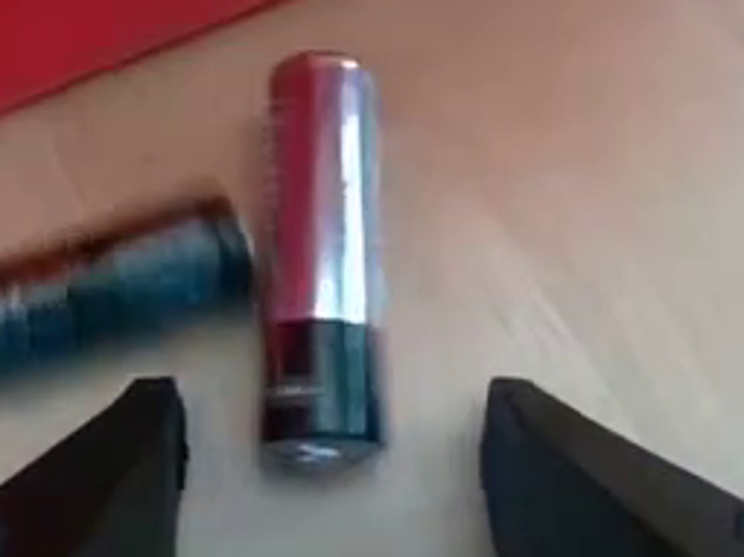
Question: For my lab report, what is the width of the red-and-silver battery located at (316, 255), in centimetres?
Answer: about 1.3 cm

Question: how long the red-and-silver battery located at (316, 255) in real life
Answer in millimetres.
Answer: about 49 mm

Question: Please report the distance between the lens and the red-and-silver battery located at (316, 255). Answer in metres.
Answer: about 0.103 m

